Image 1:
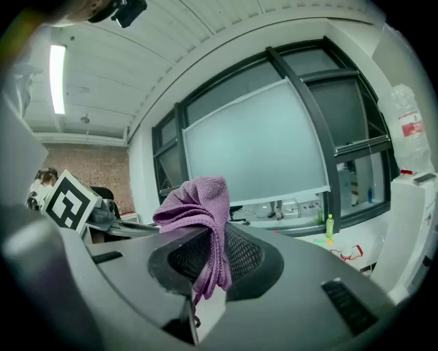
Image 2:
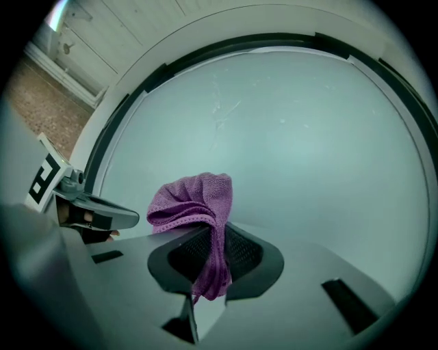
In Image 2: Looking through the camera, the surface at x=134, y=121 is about 21.1 inches away.
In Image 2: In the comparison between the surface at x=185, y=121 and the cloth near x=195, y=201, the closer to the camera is the cloth near x=195, y=201.
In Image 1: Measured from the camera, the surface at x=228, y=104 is 45.6 inches away.
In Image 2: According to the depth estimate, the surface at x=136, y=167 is 12.4 inches from the camera.
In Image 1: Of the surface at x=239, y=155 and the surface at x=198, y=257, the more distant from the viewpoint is the surface at x=239, y=155.
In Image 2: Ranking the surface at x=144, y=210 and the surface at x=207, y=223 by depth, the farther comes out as the surface at x=144, y=210.
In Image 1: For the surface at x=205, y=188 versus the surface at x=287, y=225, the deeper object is the surface at x=287, y=225.
